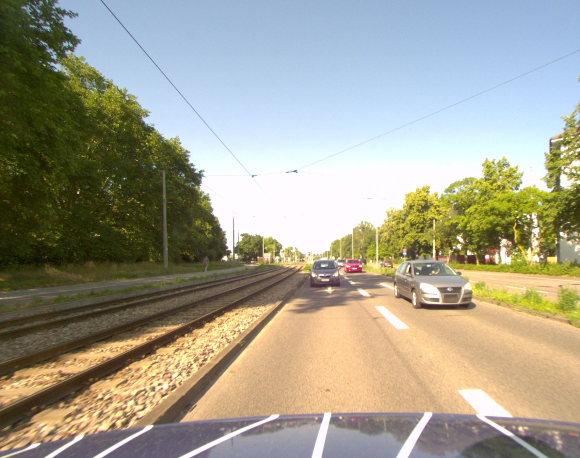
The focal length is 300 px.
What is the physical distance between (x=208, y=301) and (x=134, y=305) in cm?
269

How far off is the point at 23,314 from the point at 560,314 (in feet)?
46.2

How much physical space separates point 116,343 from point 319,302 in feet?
22.2

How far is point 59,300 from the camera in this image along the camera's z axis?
10.8 metres

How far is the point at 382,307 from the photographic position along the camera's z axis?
8.79m

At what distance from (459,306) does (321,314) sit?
4.41 metres

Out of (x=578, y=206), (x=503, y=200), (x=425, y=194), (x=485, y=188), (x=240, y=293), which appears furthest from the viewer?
(x=425, y=194)

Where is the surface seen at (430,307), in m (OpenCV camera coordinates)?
(4.31, 2.39, 8.33)

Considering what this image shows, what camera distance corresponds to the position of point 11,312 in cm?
898

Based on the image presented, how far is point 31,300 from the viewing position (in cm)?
1164

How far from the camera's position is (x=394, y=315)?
745 centimetres

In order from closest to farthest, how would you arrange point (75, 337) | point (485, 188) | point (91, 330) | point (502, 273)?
point (75, 337) < point (91, 330) < point (502, 273) < point (485, 188)

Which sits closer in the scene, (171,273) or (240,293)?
(240,293)

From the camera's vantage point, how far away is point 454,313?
731cm

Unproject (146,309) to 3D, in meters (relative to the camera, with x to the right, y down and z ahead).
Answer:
(-4.54, 2.64, 10.03)

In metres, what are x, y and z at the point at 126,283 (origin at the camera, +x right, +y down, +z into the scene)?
(-9.38, 3.33, 18.63)

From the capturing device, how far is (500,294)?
911 centimetres

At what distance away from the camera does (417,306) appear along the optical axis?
8766mm

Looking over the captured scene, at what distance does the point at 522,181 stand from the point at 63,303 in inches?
1447

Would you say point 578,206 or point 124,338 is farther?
point 578,206

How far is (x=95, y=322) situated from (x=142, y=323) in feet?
3.40

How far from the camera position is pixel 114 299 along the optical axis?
40.7 ft

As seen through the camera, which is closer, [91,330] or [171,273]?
[91,330]
